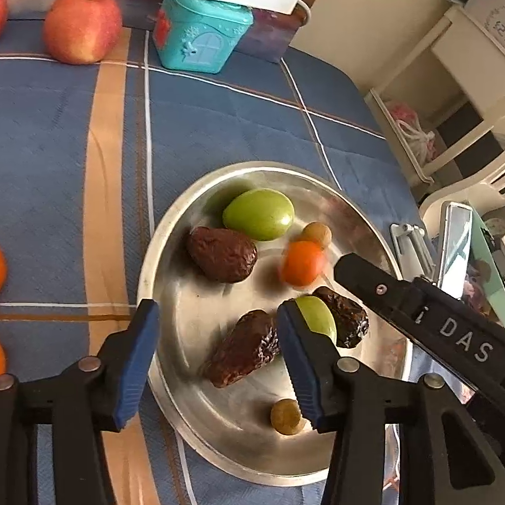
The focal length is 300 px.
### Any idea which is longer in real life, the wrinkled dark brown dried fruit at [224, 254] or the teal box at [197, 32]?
the teal box

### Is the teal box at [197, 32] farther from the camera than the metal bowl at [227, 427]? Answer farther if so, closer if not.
farther

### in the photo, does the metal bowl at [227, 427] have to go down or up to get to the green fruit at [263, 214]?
up

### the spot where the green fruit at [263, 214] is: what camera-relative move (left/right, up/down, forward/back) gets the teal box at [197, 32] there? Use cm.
4.8 cm right, 17.0 cm down and 3.7 cm back

